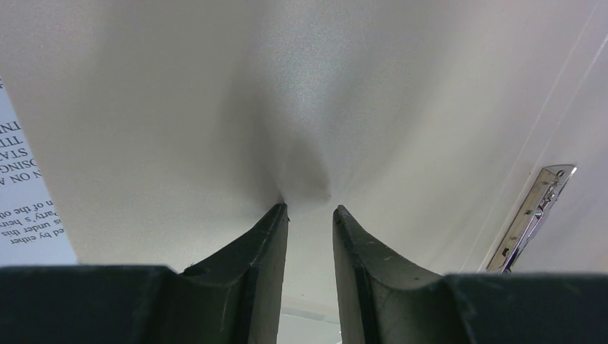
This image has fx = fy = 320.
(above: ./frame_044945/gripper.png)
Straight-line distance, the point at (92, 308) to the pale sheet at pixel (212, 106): 0.090 m.
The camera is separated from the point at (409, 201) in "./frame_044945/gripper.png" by 0.180 m.
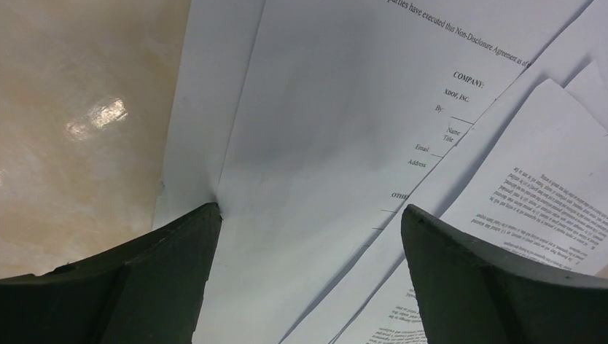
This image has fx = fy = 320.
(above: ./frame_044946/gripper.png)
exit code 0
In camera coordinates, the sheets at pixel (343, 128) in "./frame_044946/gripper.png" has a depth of 0.149 m.
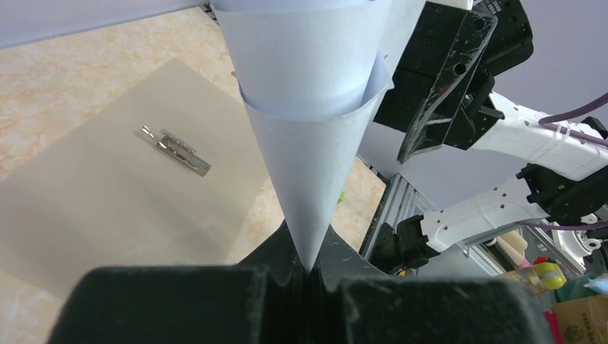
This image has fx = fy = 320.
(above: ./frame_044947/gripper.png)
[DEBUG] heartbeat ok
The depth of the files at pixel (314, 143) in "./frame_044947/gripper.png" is 0.075 m.
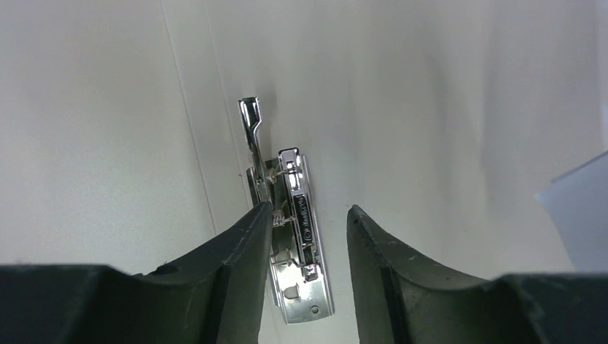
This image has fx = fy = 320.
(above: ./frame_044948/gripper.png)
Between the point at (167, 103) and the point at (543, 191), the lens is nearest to the point at (167, 103).
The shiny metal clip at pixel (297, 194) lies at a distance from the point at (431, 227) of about 0.089 m.
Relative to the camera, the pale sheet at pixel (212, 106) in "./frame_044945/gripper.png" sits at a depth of 0.112 m.
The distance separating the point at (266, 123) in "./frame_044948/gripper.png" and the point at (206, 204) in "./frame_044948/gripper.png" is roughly 0.055 m.
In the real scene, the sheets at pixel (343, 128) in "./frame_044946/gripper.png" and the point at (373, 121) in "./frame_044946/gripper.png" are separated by 0.016 m, point to point.
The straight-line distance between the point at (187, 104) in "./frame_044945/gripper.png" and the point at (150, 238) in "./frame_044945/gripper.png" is 0.058 m.
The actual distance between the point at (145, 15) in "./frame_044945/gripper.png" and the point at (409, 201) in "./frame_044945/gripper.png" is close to 0.152 m.
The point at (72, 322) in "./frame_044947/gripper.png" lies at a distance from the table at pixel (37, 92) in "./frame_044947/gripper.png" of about 0.629 m.
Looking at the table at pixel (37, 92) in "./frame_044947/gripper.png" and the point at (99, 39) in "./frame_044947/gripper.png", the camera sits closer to the table at pixel (37, 92) in "./frame_044947/gripper.png".
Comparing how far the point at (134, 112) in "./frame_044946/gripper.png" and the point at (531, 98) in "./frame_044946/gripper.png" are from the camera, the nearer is the point at (134, 112) in "./frame_044946/gripper.png".
